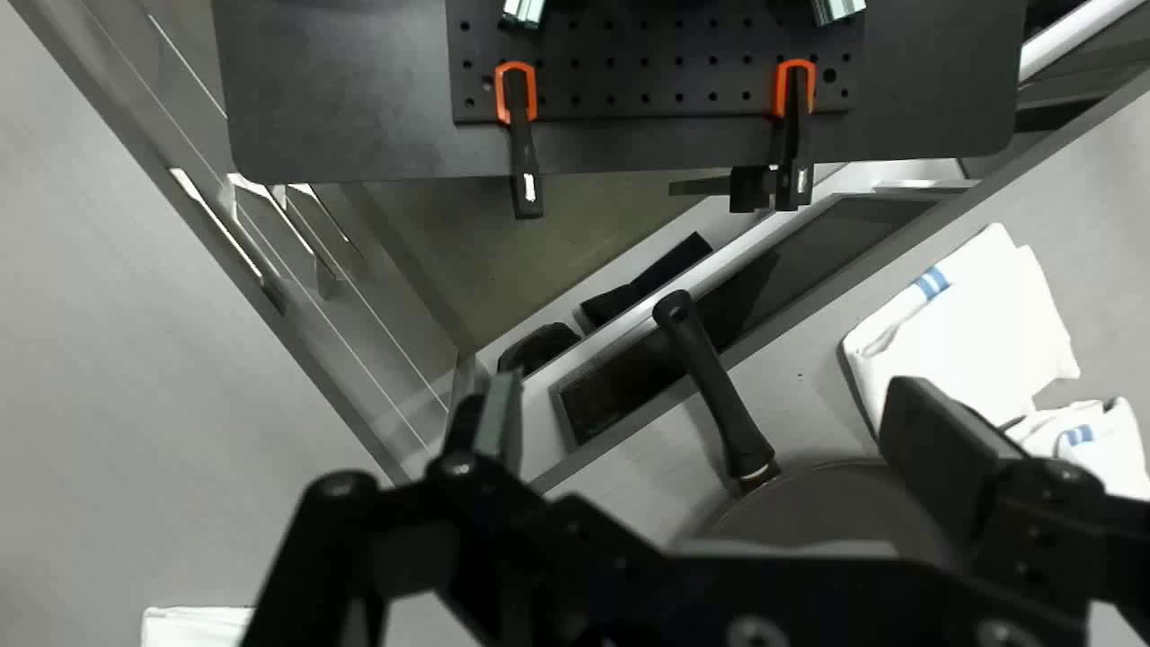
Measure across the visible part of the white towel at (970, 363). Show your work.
Physical size ≈ 15.9 cm
Endpoints: (912, 284), (1011, 420)
Size in pixels = √((1011 - 912)² + (420 - 284)²) = 168 px
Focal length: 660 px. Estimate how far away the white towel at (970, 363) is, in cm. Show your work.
Depth = focal length · physical size / size in pixels = 660 · 15.9 / 168 = 62.5 cm
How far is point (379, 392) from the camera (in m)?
0.769
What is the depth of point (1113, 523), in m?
0.111
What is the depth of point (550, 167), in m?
0.516
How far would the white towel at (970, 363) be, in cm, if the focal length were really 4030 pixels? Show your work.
Depth = focal length · physical size / size in pixels = 4030 · 15.9 / 168 = 381.4 cm
